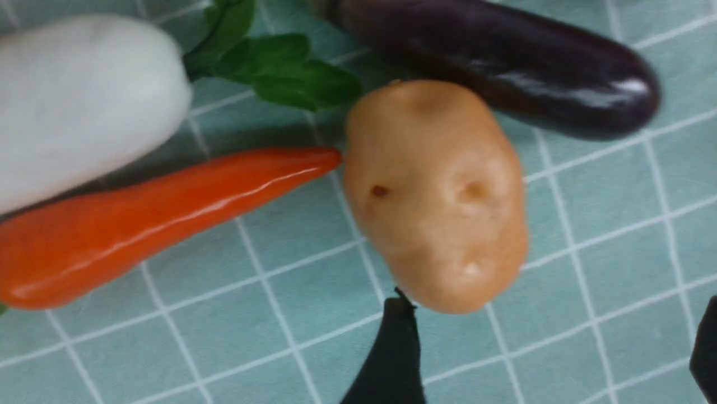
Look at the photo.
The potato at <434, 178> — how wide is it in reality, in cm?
Roughly 6.1 centimetres
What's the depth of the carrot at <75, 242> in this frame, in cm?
Roughly 19.5 centimetres
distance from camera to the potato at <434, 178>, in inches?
Roughly 6.7 inches
